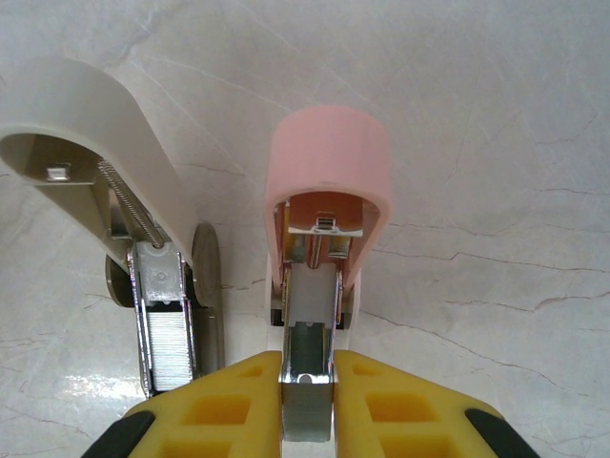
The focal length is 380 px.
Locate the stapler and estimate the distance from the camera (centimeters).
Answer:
(106, 124), 6.3 centimeters

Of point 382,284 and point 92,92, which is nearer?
point 92,92

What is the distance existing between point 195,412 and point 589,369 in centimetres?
13.9

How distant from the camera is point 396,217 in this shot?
0.128m

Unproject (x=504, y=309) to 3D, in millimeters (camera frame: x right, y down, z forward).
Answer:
(72, 28, 131)

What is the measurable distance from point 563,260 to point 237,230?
113mm

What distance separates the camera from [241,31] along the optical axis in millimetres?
123

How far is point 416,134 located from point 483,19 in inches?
1.68

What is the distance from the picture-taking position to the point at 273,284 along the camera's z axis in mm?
98

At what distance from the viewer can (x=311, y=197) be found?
0.204ft

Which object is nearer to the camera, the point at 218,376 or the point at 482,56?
the point at 218,376

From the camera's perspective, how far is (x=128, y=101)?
6.9 centimetres

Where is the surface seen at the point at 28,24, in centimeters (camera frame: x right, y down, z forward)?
(-9.0, -6.8, 12.3)

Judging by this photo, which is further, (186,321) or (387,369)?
(186,321)

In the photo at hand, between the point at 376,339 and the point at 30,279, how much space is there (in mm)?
124

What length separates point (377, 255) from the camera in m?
0.129

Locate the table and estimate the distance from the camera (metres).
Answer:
[497,144], 0.126 metres

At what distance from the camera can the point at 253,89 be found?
0.409 ft

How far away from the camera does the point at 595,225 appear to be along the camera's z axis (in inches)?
5.03
